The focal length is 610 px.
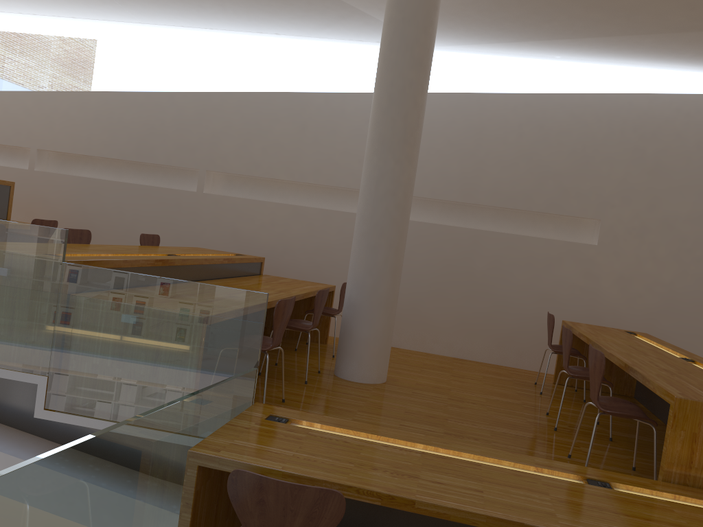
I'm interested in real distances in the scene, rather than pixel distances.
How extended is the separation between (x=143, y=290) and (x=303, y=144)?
3977 millimetres

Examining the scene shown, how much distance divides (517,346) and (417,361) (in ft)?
3.81

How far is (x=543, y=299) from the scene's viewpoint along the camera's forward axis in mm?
6297

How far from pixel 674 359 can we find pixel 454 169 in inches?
123

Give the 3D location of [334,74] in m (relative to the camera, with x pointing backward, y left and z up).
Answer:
(-6.79, 0.19, 2.11)

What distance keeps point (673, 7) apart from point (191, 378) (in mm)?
4480

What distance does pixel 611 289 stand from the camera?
617 centimetres

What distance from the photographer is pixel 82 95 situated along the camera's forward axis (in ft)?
23.7

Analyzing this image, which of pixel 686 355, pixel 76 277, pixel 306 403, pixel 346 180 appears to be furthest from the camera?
pixel 346 180

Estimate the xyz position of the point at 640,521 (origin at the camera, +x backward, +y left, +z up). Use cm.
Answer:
(-221, -105, -94)

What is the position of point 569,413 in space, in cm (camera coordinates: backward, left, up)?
(-469, -168, -116)

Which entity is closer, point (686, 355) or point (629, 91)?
point (686, 355)

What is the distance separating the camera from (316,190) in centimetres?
695

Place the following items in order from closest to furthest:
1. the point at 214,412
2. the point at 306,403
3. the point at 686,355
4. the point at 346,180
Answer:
the point at 214,412 < the point at 306,403 < the point at 686,355 < the point at 346,180

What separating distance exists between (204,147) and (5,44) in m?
3.01

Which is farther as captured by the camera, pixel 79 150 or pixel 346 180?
pixel 79 150

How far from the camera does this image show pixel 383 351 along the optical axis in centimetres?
478

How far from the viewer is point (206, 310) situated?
9.99ft

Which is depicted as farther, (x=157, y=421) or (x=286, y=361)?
(x=286, y=361)

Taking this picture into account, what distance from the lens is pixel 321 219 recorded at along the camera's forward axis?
6.72 metres

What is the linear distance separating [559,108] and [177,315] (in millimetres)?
4754

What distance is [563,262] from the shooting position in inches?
246

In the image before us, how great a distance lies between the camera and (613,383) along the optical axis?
18.7 feet
